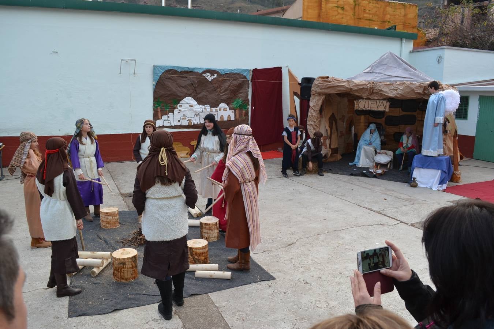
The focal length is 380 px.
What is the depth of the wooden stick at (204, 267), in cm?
454.3
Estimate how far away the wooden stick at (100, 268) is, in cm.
448.8
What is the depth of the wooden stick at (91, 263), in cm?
452.0
